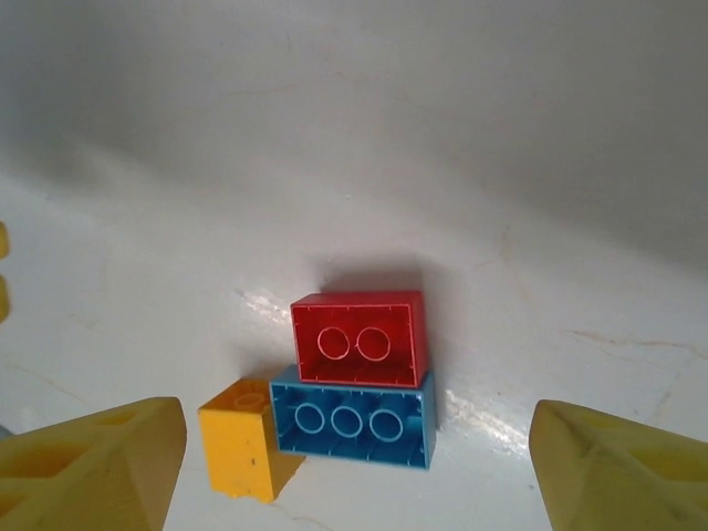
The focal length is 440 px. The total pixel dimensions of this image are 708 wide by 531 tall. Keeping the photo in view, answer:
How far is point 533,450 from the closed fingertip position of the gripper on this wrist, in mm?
39

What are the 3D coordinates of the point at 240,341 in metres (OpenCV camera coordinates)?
(-0.053, 0.036, 0.207)

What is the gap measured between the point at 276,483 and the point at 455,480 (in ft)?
0.246

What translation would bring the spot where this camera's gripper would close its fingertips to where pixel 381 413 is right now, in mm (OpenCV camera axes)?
(10, 23, 74)

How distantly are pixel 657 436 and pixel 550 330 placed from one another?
3.45 inches

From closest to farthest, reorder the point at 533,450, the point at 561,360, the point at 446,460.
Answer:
the point at 533,450
the point at 561,360
the point at 446,460

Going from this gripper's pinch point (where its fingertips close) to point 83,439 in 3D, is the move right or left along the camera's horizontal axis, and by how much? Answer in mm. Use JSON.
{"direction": "left", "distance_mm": 46}

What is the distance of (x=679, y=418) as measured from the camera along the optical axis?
0.150 meters

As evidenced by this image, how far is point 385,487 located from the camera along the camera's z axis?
194 mm

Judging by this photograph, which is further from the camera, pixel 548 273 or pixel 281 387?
pixel 281 387

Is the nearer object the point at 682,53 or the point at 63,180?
the point at 682,53

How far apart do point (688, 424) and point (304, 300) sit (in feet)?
0.469

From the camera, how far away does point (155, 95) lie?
0.655 feet

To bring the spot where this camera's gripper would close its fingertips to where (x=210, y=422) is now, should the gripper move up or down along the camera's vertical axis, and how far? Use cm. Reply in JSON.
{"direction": "down", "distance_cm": 3.2}

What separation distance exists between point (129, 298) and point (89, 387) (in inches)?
2.70

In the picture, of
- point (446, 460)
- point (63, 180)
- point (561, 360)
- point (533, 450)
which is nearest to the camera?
point (533, 450)

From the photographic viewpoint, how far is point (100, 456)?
6.7 centimetres

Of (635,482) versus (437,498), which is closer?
(635,482)

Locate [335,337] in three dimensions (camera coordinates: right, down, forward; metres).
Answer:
(-0.006, 0.028, 0.166)

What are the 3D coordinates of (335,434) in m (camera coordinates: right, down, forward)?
(-0.007, 0.068, 0.176)

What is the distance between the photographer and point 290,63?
0.176 meters

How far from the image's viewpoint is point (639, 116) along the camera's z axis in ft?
0.457

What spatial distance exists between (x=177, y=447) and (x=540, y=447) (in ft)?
0.252

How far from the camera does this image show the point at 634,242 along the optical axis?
0.146 meters

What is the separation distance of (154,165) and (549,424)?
7.74 inches

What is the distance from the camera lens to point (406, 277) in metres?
0.174

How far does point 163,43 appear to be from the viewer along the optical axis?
0.636 ft
